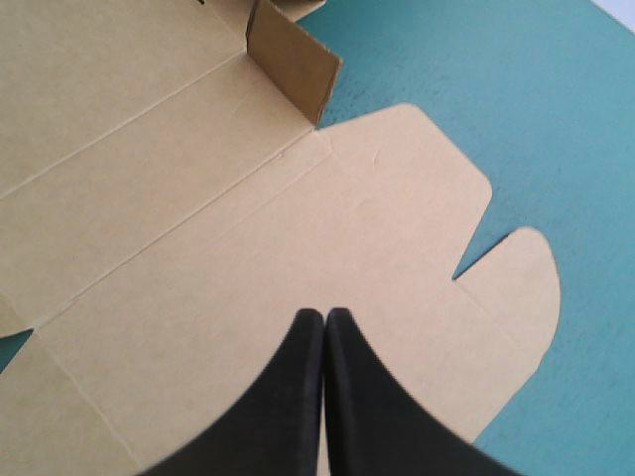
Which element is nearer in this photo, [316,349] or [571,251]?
[316,349]

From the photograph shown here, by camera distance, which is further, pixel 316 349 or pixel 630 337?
pixel 630 337

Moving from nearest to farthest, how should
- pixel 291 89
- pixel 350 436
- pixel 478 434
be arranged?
pixel 350 436, pixel 478 434, pixel 291 89

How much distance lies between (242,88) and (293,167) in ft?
0.28

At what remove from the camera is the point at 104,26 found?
435 mm

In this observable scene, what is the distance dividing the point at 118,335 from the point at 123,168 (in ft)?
0.44

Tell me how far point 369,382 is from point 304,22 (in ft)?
1.45

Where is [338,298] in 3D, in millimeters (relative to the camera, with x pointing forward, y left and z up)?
(401, -18, -69)

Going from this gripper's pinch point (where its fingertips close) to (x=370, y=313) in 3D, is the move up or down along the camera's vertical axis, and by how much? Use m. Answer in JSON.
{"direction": "down", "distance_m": 0.049}

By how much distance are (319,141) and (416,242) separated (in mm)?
124

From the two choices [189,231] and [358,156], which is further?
[358,156]

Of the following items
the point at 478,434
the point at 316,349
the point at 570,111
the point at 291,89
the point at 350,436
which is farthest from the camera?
the point at 570,111

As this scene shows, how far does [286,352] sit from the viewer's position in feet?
0.31

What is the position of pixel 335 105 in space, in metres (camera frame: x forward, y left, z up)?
(0.453, -0.018, 0.101)

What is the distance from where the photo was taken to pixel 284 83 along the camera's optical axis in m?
0.44

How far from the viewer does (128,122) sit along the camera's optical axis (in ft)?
1.36

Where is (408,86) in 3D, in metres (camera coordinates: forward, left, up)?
(0.473, -0.088, 0.123)

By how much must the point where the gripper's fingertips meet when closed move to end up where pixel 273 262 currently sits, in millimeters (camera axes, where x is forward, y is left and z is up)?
(278, 36, -7)

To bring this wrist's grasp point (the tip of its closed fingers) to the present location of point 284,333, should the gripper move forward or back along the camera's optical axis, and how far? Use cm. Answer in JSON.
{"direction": "forward", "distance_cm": 26.3}

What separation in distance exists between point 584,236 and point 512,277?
0.09 m

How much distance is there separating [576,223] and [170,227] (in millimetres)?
367

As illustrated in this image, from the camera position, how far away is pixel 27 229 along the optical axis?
0.37m

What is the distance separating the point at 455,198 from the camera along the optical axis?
44.8 cm

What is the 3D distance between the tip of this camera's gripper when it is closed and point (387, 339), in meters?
0.29

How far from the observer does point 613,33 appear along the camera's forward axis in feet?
1.78

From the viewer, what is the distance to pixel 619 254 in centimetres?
46.1

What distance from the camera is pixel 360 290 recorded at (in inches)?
16.02
